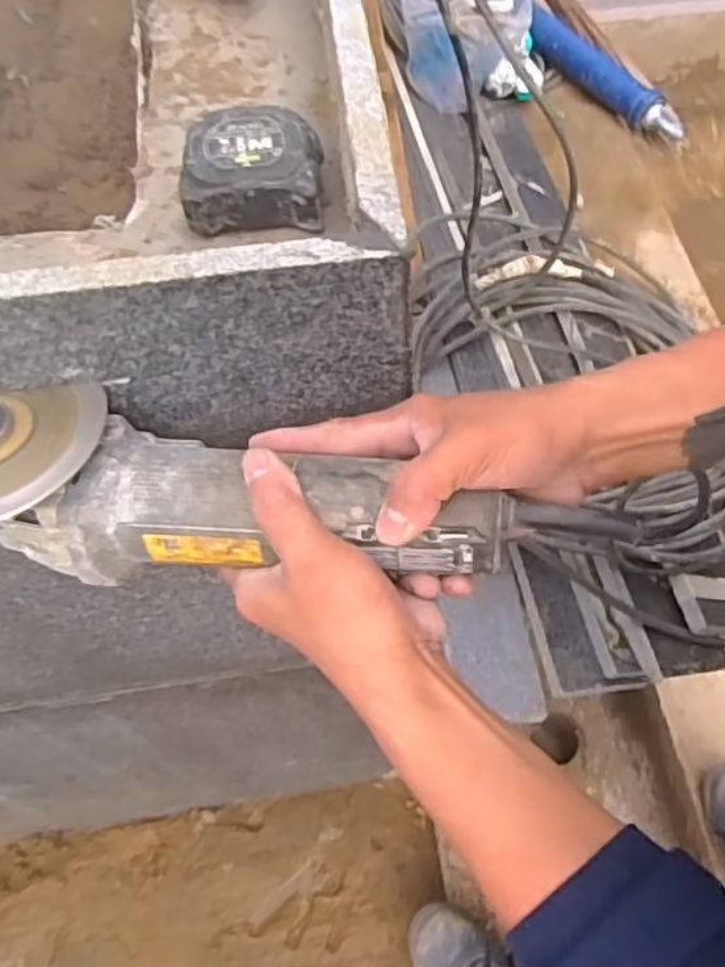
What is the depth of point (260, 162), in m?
0.456
